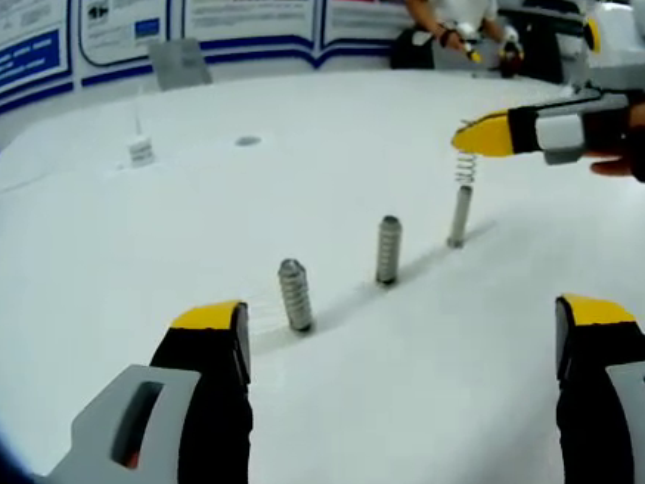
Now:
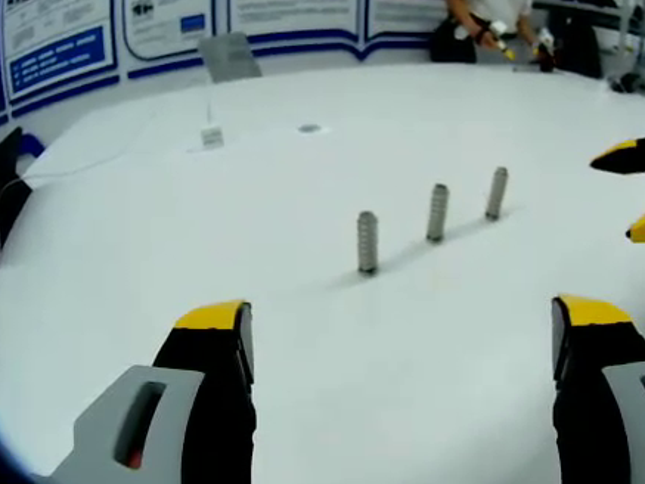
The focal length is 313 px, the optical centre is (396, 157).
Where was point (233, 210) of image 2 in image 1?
[155, 241]
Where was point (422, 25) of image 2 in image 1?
[379, 32]
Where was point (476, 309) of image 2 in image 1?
[438, 372]
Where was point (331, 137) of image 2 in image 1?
[270, 154]
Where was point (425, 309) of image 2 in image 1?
[375, 375]
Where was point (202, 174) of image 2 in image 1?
[129, 197]
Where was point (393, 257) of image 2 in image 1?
[336, 305]
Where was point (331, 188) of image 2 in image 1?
[264, 214]
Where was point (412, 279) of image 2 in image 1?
[357, 336]
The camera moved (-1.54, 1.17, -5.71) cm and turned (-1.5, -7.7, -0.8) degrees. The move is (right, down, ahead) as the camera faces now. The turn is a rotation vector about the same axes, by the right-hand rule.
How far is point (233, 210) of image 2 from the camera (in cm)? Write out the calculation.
Same point in image 1: (155, 241)
Lens distortion: too large to triangulate
Depth by eye ≈ 30.9 cm
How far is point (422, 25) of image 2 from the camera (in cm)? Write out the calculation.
Same point in image 1: (379, 32)
Lens distortion: too large to triangulate
Depth by eye ≈ 250.5 cm
